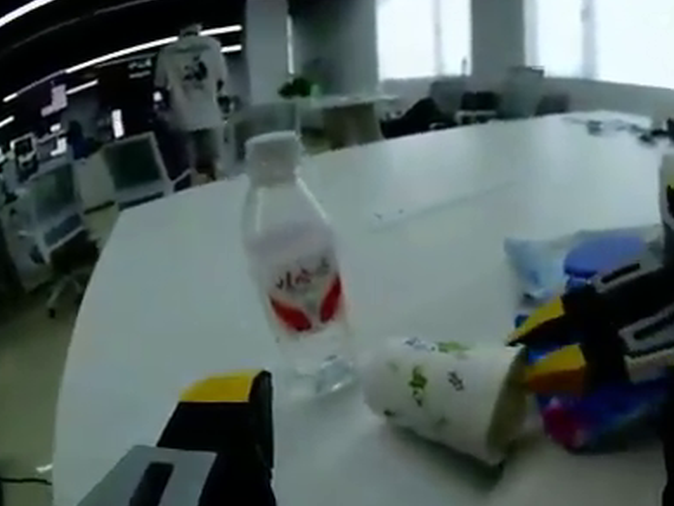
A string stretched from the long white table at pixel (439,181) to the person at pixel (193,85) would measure 221.1 cm.
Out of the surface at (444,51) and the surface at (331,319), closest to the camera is the surface at (331,319).
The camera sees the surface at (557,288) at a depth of 28.5 cm.
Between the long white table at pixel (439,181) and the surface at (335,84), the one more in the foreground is the long white table at pixel (439,181).
